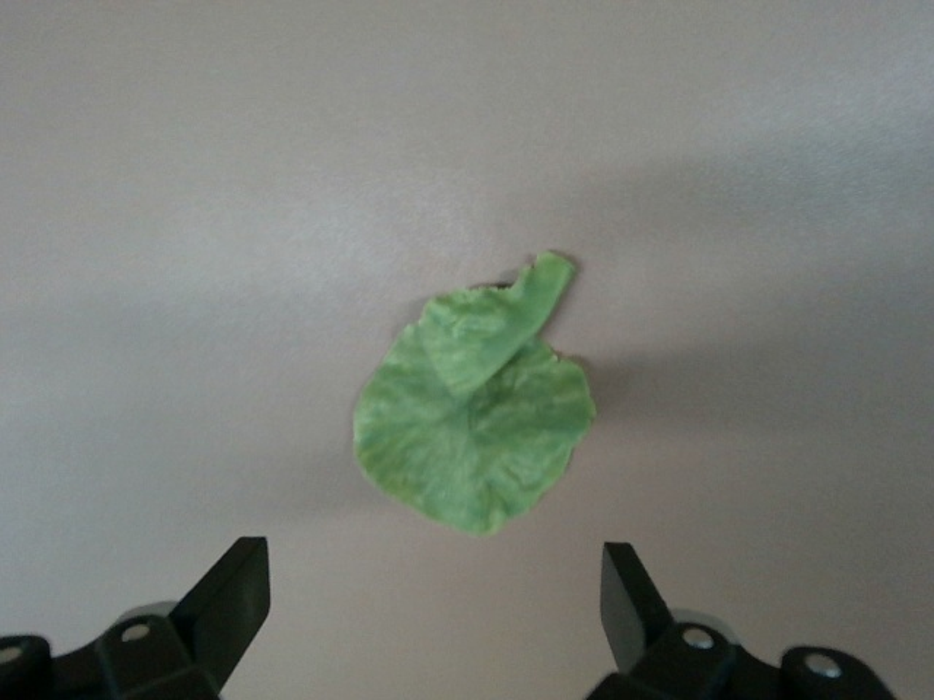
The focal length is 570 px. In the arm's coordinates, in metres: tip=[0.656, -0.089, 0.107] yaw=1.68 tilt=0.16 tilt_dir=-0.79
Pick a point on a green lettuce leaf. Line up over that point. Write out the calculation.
Green lettuce leaf: pixel (472, 416)
Going straight down, the gripper lands at: (478, 444)
Offset right in the image ≈ -0.002 m
Offset up in the image ≈ 0.014 m
Image right, in the arm's axes = (cos(yaw), sin(yaw)) = (cos(1.68), sin(1.68)) = (-0.109, 0.994)
Image up, in the arm's axes = (-sin(yaw), cos(yaw)) = (-0.994, -0.109)
Move = offset right × image right + offset up × image up = -0.002 × (-0.109, 0.994) + 0.014 × (-0.994, -0.109) = (-0.014, -0.004) m
Target = tip + move = (0.656, -0.089) + (-0.014, -0.004) = (0.642, -0.093) m
Distance to move = √((-0.014)² + (-0.004)²) = 0.015 m
Lined up before the move (within 0.02 m)? 0.015 < 0.02, so yes
